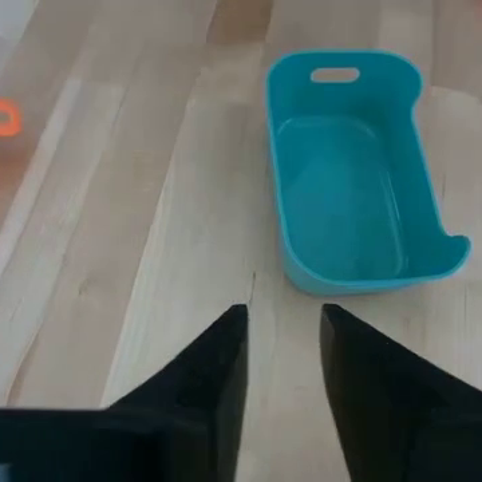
Query: Estimate how much forward motion is left before the fingertips draw level with the teal basket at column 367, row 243.
A. 18.2 cm
B. 7.1 cm
C. 11.4 cm
Result: A.
Query: gripper has to go left to reach the teal basket?
A. No
B. Yes
Result: A.
